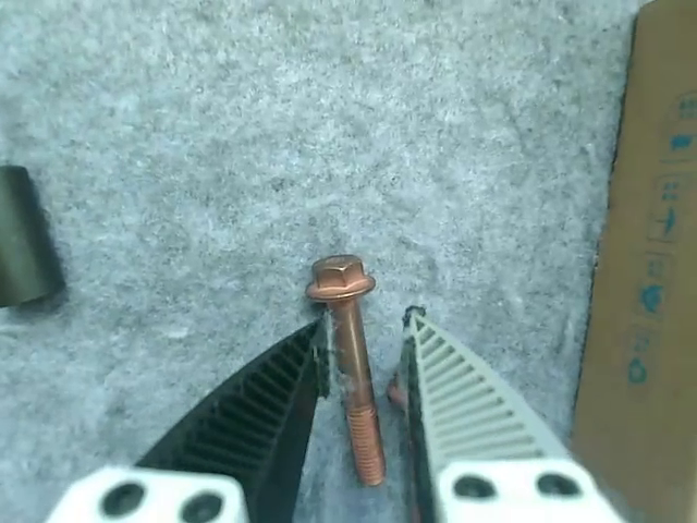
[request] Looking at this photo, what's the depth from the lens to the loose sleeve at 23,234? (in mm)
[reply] 124 mm
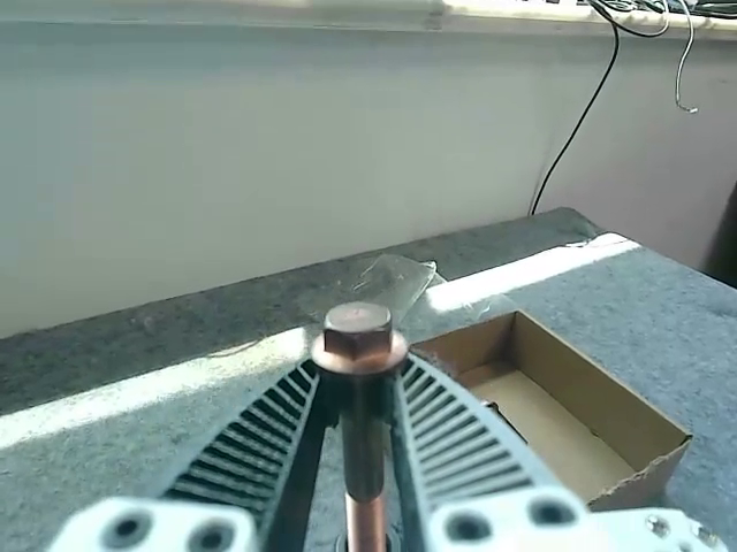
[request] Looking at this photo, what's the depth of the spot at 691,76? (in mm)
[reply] 805 mm
